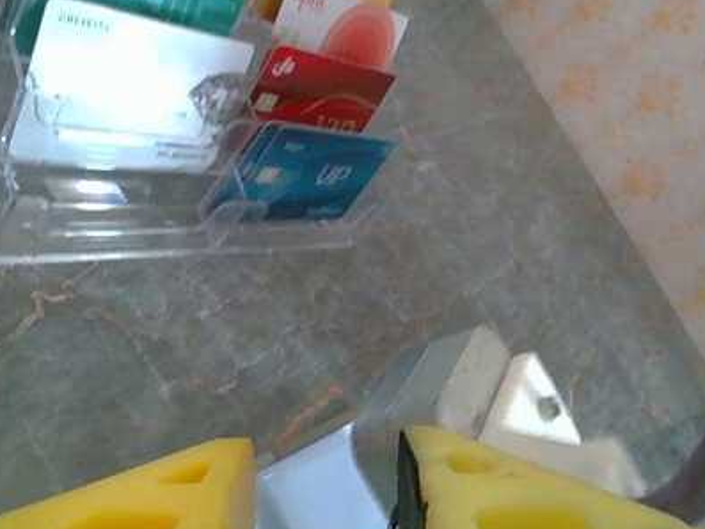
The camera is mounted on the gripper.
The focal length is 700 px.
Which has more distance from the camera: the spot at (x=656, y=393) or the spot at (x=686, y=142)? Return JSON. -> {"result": "spot at (x=686, y=142)"}
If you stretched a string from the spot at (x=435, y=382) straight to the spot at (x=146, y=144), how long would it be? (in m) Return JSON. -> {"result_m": 0.157}
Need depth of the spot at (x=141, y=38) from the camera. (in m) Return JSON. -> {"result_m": 0.226}
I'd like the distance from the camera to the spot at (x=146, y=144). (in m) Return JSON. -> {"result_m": 0.251}
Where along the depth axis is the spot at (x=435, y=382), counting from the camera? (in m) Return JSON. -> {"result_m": 0.143}
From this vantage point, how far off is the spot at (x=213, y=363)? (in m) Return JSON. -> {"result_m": 0.271}
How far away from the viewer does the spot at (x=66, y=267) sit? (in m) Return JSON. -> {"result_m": 0.244}
